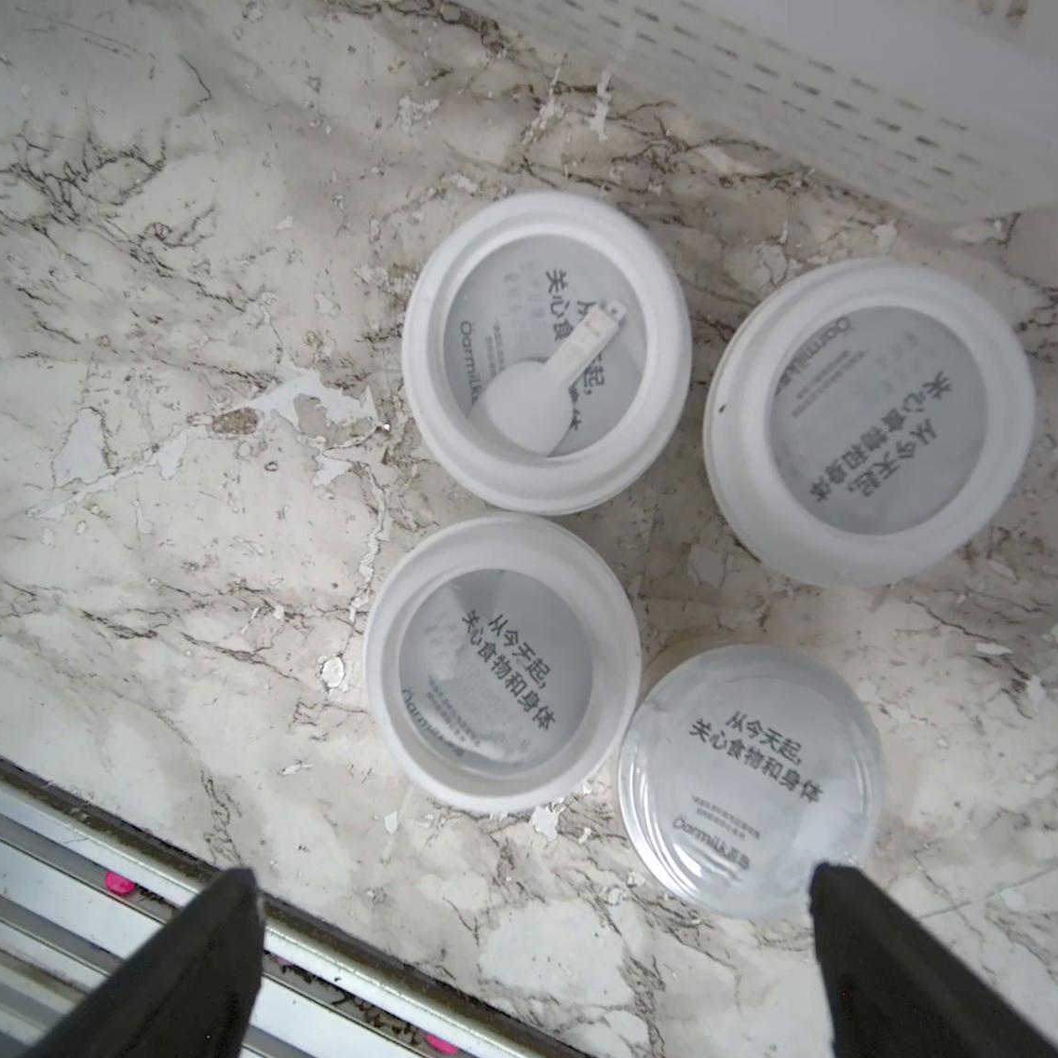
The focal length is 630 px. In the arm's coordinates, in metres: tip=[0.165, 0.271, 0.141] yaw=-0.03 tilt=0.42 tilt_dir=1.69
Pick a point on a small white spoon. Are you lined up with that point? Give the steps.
Small white spoon: pixel (526, 401)
Spot straight below the gripper: (540, 760)
Gap right in the picture ~ -0.004 m
Gap up in the picture ~ 0.082 m
Picture right, in the arm's axes = (cos(yaw), sin(yaw)) = (cos(-0.03), sin(-0.03)) = (1.000, -0.030)
Picture up, in the arm's axes = (-sin(yaw), cos(yaw)) = (0.030, 1.000)
Move = gap right * picture right + gap up * picture up = -0.004 * (1.000, -0.030) + 0.082 * (0.030, 1.000) = (-0.002, 0.082) m
Goal = tip + move = (0.165, 0.271) + (-0.002, 0.082) = (0.163, 0.353) m
Length of the move = sqrt((-0.002)**2 + 0.082**2) = 0.082 m
Lined up (within 0.02 m)? 0.082 >= 0.02, so no
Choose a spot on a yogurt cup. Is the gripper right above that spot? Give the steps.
Yogurt cup: pixel (867, 416)
Spot straight below the gripper: (540, 760)
Gap right in the picture ~ 0.076 m
Gap up in the picture ~ 0.079 m
Picture right, in the arm's axes = (cos(yaw), sin(yaw)) = (cos(-0.03), sin(-0.03)) = (1.000, -0.030)
Picture up, in the arm's axes = (-sin(yaw), cos(yaw)) = (0.030, 1.000)
Move = gap right * picture right + gap up * picture up = 0.076 * (1.000, -0.030) + 0.079 * (0.030, 1.000) = (0.078, 0.077) m
Goal = tip + move = (0.165, 0.271) + (0.078, 0.077) = (0.243, 0.348) m
Length of the move = sqrt(0.078**2 + 0.077**2) = 0.110 m
Lined up (within 0.02 m)? 0.110 >= 0.02, so no
